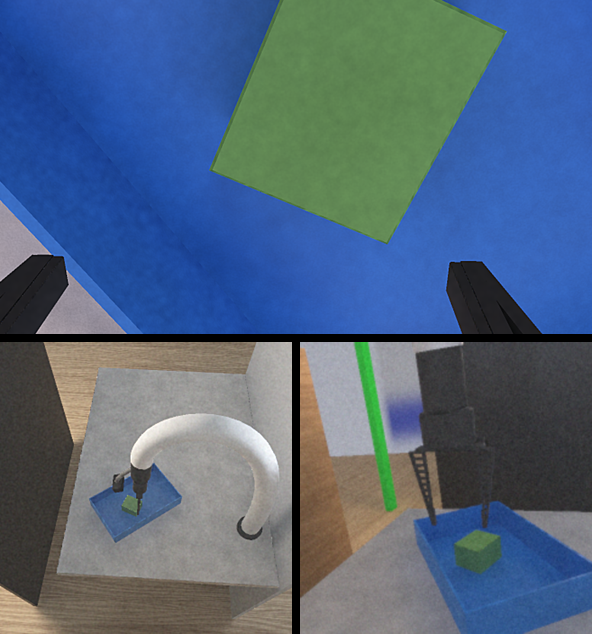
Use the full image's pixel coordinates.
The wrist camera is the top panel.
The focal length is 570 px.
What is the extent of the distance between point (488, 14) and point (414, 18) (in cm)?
5.0

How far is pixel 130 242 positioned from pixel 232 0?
80 millimetres

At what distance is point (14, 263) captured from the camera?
8.36 inches

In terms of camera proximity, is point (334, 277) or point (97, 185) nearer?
point (97, 185)

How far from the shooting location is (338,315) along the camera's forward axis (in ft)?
0.694

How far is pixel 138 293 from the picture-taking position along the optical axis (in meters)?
0.165

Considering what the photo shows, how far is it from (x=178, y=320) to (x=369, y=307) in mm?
72

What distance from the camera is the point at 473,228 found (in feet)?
0.647

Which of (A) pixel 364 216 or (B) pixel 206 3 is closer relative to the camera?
(A) pixel 364 216

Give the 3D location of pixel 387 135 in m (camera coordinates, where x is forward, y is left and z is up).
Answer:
(0.144, -0.023, 0.008)

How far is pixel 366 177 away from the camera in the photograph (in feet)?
0.485

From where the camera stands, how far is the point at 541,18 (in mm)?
172

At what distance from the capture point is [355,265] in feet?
0.669

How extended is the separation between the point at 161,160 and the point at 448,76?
10.0 cm

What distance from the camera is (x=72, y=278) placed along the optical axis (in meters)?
0.213

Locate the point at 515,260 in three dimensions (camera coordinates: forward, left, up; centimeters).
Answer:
(20.1, -7.7, -3.3)

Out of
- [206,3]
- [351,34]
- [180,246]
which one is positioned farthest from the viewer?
[180,246]

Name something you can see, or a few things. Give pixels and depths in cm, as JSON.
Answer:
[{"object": "bin", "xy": [253, 266], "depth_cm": 20.6}, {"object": "box", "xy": [354, 98], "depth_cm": 14.1}]
